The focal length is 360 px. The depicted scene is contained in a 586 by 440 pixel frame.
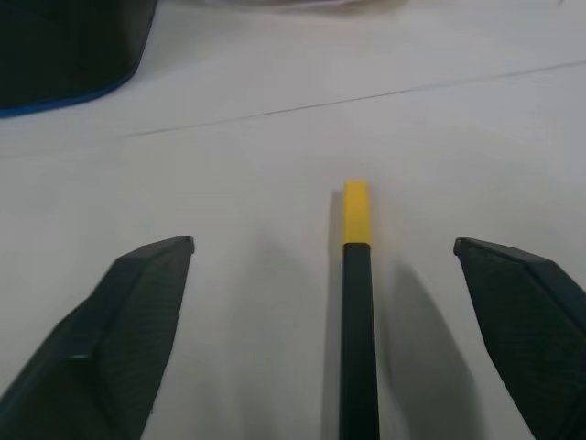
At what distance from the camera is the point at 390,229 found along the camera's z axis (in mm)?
139

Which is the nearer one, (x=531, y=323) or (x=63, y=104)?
(x=531, y=323)

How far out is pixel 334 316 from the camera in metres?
0.115

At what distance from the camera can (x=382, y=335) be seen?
4.35 inches

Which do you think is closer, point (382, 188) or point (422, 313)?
point (422, 313)

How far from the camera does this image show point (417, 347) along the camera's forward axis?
0.107 metres

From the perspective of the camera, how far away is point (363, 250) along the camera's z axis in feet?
0.409

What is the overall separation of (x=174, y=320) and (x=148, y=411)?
0.065ft

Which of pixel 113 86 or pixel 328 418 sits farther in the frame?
pixel 113 86

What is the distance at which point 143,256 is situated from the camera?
0.249 ft

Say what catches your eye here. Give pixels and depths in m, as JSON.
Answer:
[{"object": "slim black marker", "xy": [359, 340], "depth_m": 0.103}]

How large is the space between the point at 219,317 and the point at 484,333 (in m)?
0.075

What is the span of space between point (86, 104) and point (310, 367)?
0.764 feet

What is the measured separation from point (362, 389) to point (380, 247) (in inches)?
2.12

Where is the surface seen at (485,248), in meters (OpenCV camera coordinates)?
(0.047, 0.007, 0.087)

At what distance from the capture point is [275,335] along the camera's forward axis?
112 millimetres

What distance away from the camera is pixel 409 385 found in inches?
3.96

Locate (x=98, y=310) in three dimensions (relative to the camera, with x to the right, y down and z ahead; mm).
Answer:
(-34, 15, 62)
